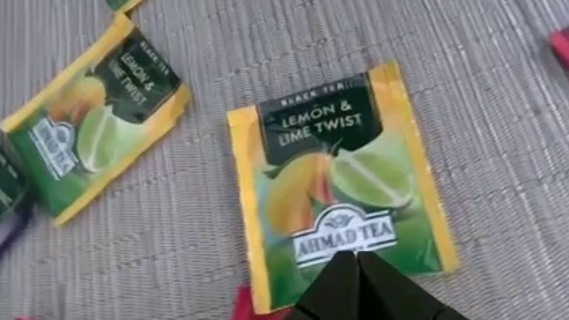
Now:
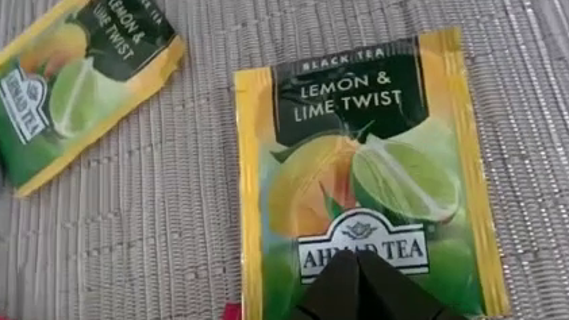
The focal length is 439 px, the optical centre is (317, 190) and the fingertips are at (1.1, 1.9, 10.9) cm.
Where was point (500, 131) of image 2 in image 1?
[444, 148]
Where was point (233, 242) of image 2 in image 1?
[240, 249]
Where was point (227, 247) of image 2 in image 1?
[236, 254]
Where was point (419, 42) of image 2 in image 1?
[369, 76]
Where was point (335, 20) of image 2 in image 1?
[312, 65]
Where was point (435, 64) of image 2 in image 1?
[384, 91]
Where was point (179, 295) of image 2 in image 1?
[198, 295]
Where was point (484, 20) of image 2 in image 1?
[428, 61]
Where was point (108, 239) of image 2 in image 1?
[135, 255]
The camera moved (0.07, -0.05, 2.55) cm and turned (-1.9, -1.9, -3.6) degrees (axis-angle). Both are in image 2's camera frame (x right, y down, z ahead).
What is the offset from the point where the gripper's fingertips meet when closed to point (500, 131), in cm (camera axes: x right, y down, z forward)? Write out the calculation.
In image 1: (444, 148)
Lens distortion: small
Corrected for the turn = (444, 148) rotated by (1.9, 1.9, 3.6) degrees = (463, 141)
Disparity in x = 463 - 500 = -37 px
Pixels from centre = 463 - 317 = 146 px
Depth = (focal length × move right - pixels from centre × move ahead) / disparity = (439 × 0.07 - 146 × 2.55) / (-37) = (30.73 - 372.3) / (-37) = -341.57 / (-37) = 9.2 cm
Right of the camera = (x - centre x) × depth / focal length = (500 - 317) × 9.2 / 439 = 3.8 cm
Down from the camera = (y - centre y) × depth / focal length = (131 - 190) × 9.2 / 439 = -1.2 cm
From the fingertips = (right, down, depth) - fingertips = (3.8, -1.2, 9.2) - (1.1, 1.9, 10.9) = (2.7, -3.1, -1.7) cm
Between the fingers? no
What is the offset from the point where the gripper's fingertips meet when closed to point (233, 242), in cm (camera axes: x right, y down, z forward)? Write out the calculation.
In image 1: (240, 249)
Lens distortion: small
Corrected for the turn = (240, 249) rotated by (1.9, 1.9, 3.6) degrees = (252, 230)
Disparity in x = 252 - 233 = 19 px
Pixels from centre = 252 - 317 = -65 px
Depth = (focal length × move right - pixels from centre × move ahead) / disparity = (439 × 0.07 - (-65) × 2.55) / 19 = (30.73 - (-165.75)) / 19 = 196.48 / 19 = 10.3 cm
Right of the camera = (x - centre x) × depth / focal length = (233 - 317) × 10.3 / 439 = -2.0 cm
Down from the camera = (y - centre y) × depth / focal length = (242 - 190) × 10.3 / 439 = 1.2 cm
From the fingertips = (right, down, depth) - fingertips = (-2.0, 1.2, 10.3) - (1.1, 1.9, 10.9) = (-3.1, -0.7, -0.6) cm
Between the fingers? maybe
